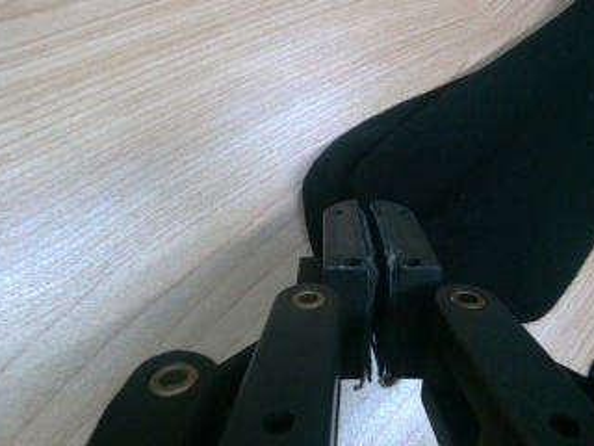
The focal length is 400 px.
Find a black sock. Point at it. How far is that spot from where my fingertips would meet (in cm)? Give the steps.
Where the fingertips would meet: at (361, 250), depth ~ 11.4 cm
Black sock: at (516, 155), depth ~ 16.1 cm
Ahead = object depth - fingertip depth = 16.1 - 11.4 = 4.7 cm
Right of the fingertips ~ 6.7 cm
Down from the fingertips ~ -3.5 cm
Distance = sqrt(ahead**2 + right**2 + down**2) = sqrt(4.7**2 + 6.7**2 + (-3.5)**2) = 8.9 cm
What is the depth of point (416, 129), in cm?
14.4
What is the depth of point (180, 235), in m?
0.120
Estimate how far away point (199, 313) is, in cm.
11.5
